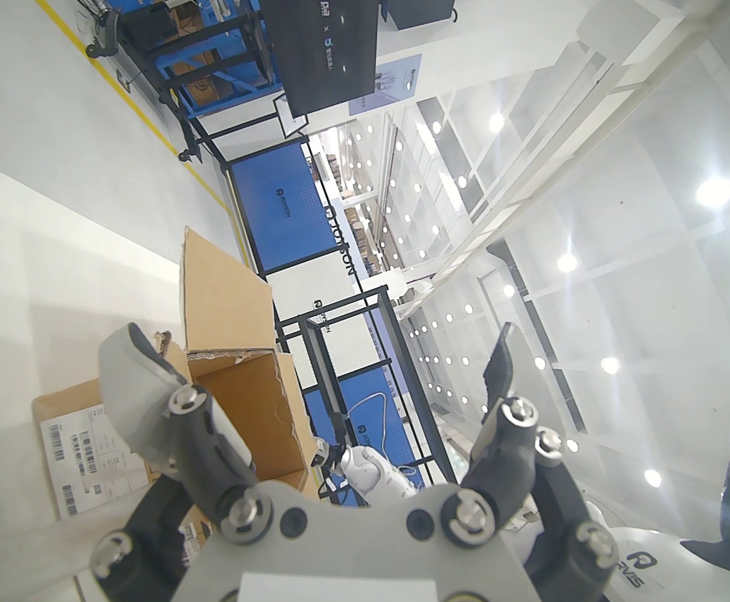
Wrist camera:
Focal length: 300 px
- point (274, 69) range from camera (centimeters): 251.5
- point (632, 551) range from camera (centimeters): 35.6
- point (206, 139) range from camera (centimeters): 307.0
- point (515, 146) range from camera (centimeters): 439.7
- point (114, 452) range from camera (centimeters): 24.5
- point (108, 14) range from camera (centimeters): 168.4
